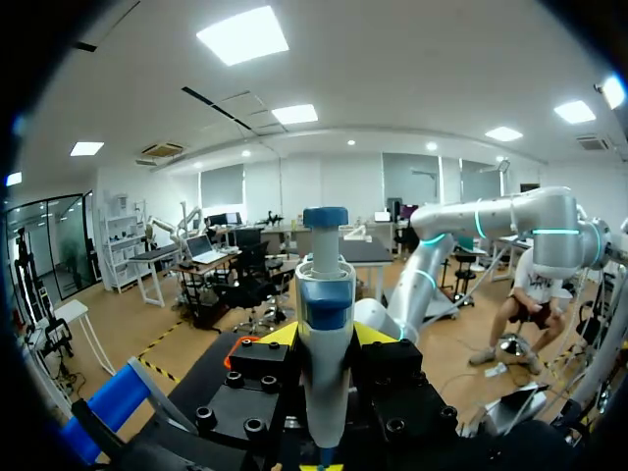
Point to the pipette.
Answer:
[324, 325]

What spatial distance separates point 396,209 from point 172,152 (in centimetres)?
529.8

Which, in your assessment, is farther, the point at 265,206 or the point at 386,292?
the point at 265,206

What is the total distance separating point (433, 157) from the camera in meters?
4.737

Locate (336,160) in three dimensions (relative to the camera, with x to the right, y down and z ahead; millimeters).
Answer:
(300, -2127, 4923)

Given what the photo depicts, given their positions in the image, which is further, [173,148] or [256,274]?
[173,148]

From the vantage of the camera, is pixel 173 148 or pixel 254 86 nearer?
pixel 254 86

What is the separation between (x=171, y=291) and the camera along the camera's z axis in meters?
2.831

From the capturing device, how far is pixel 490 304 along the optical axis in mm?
2033

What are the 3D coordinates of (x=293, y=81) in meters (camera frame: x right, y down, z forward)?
(-0.329, -1.778, 1.739)

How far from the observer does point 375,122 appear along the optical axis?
3.041 m

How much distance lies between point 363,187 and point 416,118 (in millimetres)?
2479

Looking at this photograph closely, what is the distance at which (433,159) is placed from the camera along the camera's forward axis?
4.750m

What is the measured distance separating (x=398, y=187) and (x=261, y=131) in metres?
3.571

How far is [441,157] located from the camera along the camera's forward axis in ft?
15.433

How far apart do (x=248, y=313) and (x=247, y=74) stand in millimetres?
2688

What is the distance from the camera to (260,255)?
2155 mm

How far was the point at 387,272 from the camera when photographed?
11.947 feet
